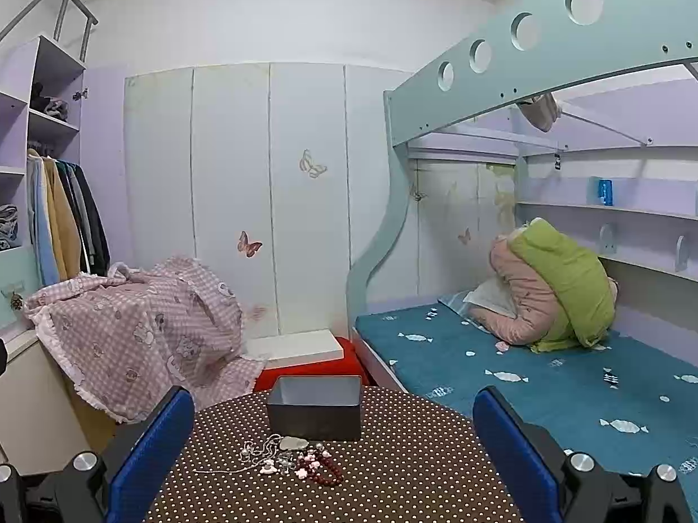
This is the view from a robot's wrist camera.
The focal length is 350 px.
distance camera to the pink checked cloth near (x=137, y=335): 934 millimeters
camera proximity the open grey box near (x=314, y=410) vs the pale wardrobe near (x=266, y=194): the open grey box
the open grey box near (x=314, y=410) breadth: 143 millimeters
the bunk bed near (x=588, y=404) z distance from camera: 877 millimeters
